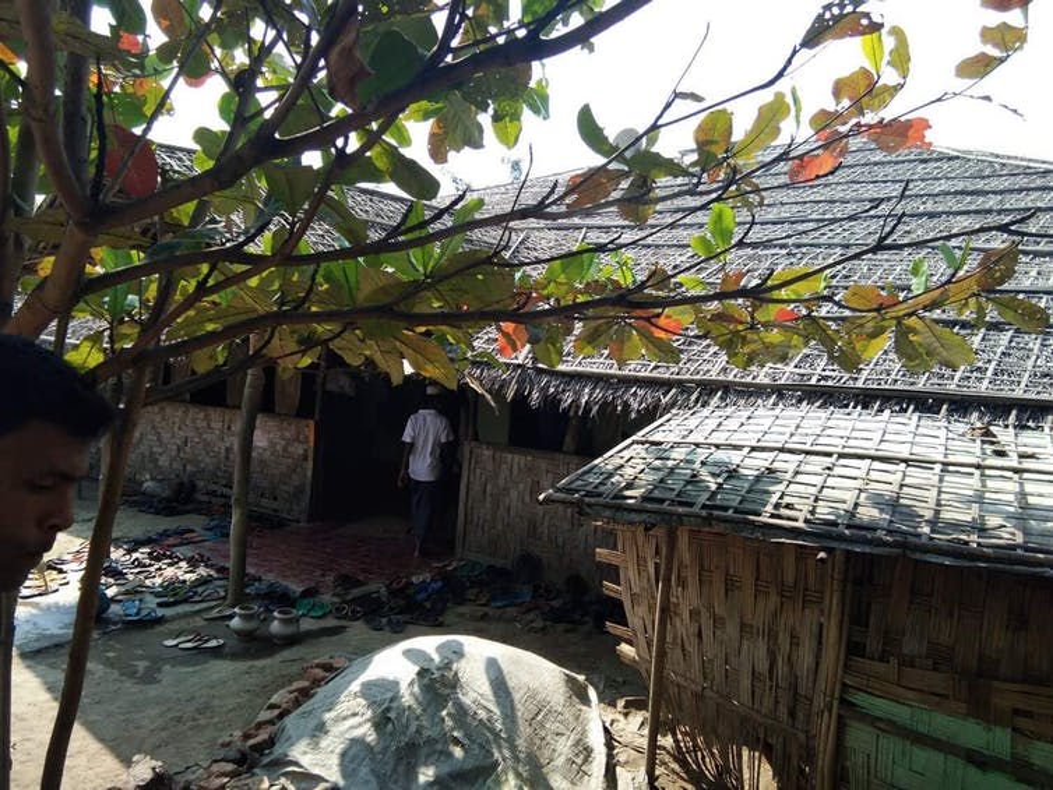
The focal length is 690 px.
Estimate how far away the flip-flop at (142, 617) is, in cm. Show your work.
Endpoints: (120, 622), (164, 615)
Physical size ≈ 39.9 cm
Apparent size = √((164 − 120)² + (622 − 615)²) = 45 px
Distance from the camera = focal length × physical size / apparent size = 690 × 39.9 / 45 = 611.8 cm
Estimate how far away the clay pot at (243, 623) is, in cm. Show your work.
Endpoints: (244, 604), (244, 638)
Physical size ≈ 28.9 cm
Apparent size = 638 − 604 = 34 px
Distance from the camera = focal length × physical size / apparent size = 690 × 28.9 / 34 = 586.5 cm
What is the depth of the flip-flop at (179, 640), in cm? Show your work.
Endpoints: (162, 646), (200, 632)
Physical size ≈ 34.6 cm
Apparent size = √((200 − 162)² + (646 − 632)²) = 40 px
Distance from the camera = focal length × physical size / apparent size = 690 × 34.6 / 40 = 596.9 cm
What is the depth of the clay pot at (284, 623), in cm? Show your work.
Endpoints: (284, 607), (284, 643)
Physical size ≈ 30.0 cm
Apparent size = 643 − 607 = 36 px
Distance from the camera = focal length × physical size / apparent size = 690 × 30.0 / 36 = 575.0 cm
